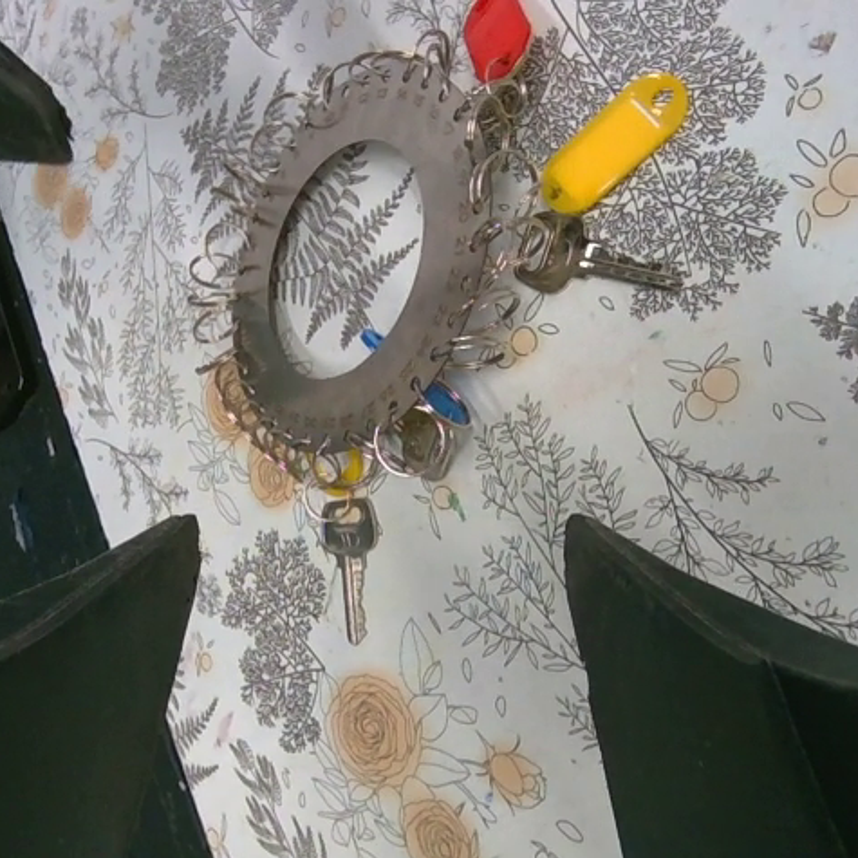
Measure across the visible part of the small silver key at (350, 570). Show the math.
True size: about 5.1 cm
Opposite edges: (350, 499), (350, 640)
Size in the image = 640 - 499 = 141 px
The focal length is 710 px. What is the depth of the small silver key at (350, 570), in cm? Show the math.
Depth = focal length * true size / size in the image = 710 * 5.1 / 141 = 25.7 cm
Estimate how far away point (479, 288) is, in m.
0.202
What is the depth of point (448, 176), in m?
0.218
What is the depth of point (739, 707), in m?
0.075
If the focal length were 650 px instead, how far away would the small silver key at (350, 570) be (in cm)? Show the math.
Depth = focal length * true size / size in the image = 650 * 5.1 / 141 = 23.5 cm
